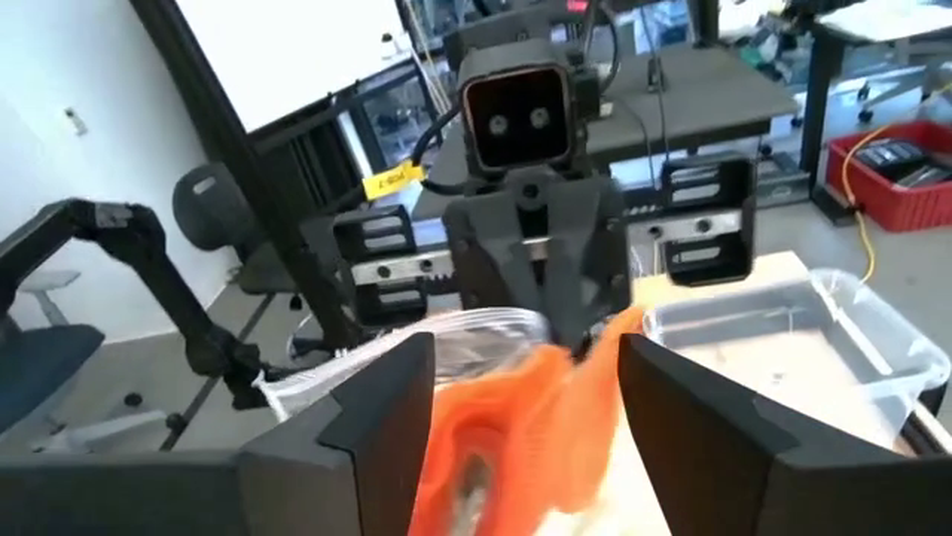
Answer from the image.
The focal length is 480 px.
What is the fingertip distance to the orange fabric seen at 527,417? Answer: 1.7 centimetres, roughly.
